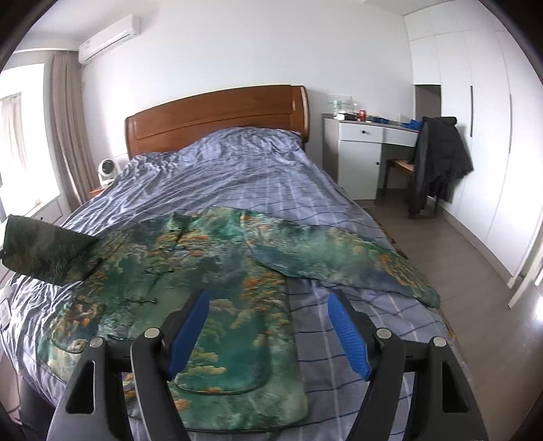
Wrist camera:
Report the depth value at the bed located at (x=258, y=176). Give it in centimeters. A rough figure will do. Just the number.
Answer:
100
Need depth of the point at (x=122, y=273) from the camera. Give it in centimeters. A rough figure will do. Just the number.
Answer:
42
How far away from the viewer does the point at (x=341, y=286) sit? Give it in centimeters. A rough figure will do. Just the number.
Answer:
37
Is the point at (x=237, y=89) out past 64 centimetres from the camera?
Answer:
Yes
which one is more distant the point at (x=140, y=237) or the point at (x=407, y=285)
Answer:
point at (x=140, y=237)
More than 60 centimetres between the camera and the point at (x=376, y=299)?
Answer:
No
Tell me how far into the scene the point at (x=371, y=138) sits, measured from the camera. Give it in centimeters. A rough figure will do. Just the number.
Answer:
143
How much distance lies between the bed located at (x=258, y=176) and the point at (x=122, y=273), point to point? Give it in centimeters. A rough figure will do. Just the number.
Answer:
76
